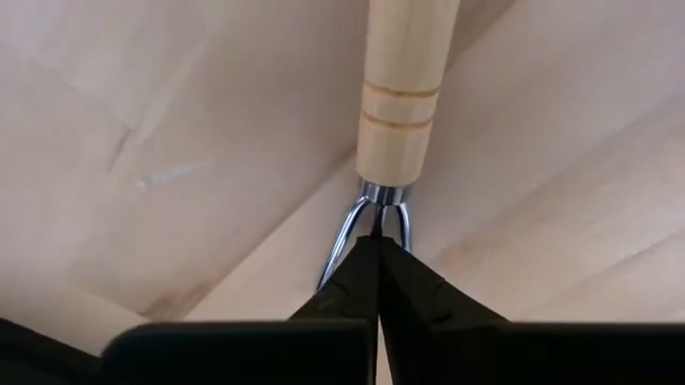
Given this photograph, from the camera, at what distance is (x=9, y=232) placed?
0.410ft

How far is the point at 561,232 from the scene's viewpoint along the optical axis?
12.6cm

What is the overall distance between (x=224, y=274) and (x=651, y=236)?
164mm

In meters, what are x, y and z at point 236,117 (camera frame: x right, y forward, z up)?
(-0.032, 0.101, 0.023)

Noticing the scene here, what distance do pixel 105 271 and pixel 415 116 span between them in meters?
0.13

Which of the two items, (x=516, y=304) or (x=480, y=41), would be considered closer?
(x=480, y=41)

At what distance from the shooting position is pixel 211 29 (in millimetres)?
87

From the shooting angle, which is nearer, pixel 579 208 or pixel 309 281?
pixel 579 208

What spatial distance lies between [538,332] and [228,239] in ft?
0.37

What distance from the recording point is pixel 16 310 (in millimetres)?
151

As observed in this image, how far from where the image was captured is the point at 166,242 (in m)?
0.13

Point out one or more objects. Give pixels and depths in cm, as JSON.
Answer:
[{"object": "pale wooden handle", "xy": [401, 91], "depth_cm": 7.8}]

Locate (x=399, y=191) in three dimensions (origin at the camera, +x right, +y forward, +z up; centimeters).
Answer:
(1.5, 9.9, 0.1)

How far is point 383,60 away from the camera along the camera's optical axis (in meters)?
0.08

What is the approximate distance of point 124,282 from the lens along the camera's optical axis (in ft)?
0.46

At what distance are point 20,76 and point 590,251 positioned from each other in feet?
0.64

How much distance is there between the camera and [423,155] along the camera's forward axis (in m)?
0.09

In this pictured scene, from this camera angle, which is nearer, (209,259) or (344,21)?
(344,21)
